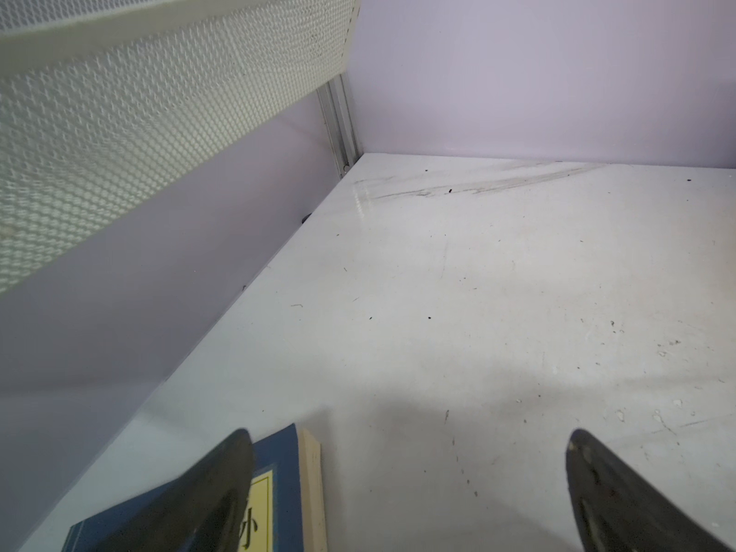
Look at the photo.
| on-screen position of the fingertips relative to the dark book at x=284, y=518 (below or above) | above |
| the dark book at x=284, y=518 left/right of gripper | left |
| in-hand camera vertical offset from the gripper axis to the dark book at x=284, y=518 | 7.2 centimeters down |
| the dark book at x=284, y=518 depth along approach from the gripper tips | 2.0 centimeters |
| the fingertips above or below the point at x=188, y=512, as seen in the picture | above |
